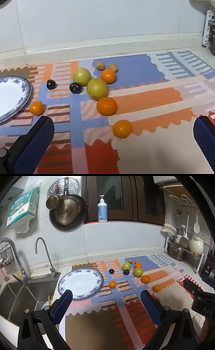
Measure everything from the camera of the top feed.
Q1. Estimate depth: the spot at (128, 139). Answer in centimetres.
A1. It's 29.4 centimetres away.

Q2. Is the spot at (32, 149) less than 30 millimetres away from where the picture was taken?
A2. No.

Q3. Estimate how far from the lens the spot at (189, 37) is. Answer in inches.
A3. Approximately 23.7 inches.

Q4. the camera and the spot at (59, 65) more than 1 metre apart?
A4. No.

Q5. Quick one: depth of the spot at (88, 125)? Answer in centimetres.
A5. Around 32.6 centimetres.

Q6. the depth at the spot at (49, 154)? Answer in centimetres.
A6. The depth is 27.1 centimetres.

